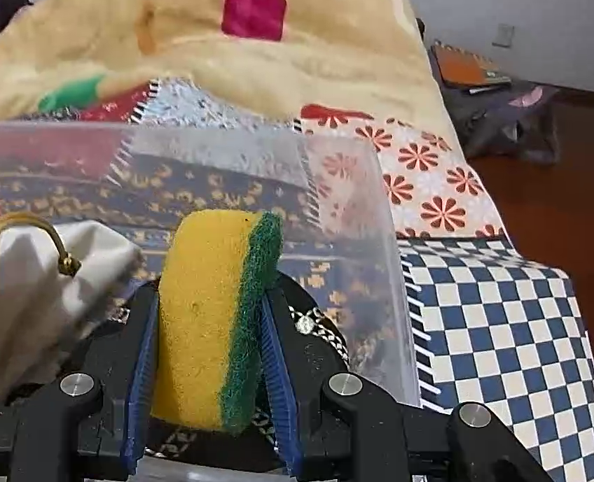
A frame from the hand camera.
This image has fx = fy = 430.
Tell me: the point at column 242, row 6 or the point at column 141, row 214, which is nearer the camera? point at column 141, row 214
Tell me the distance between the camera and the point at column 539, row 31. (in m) 1.357
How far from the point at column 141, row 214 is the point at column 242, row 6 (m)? 0.411
